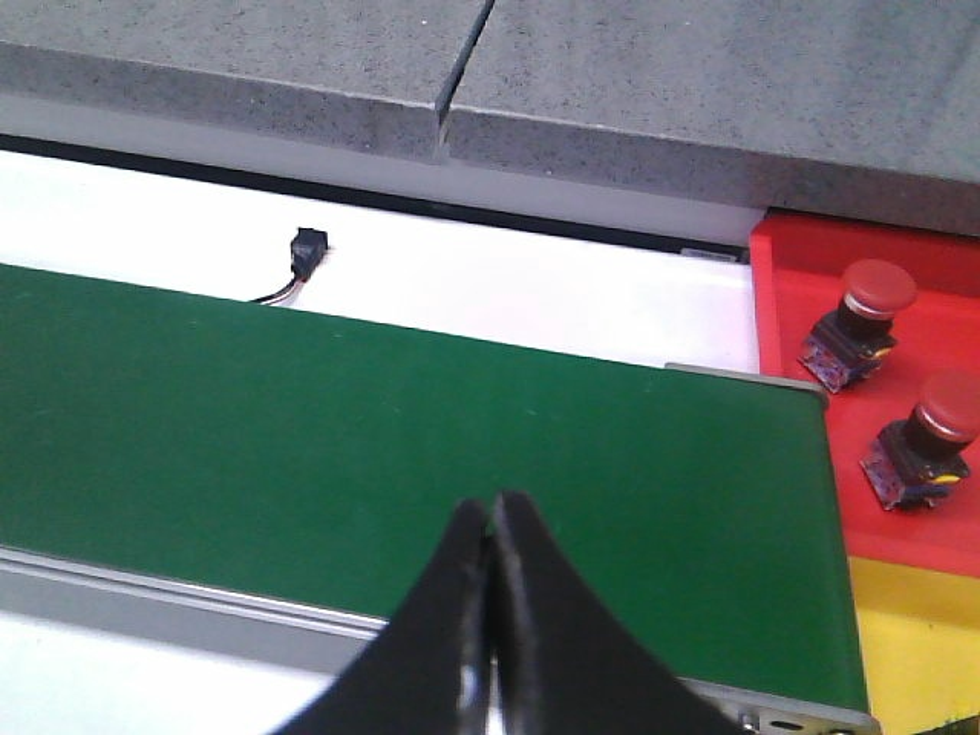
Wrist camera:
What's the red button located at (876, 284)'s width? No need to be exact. About 3 centimetres, judging by the image.
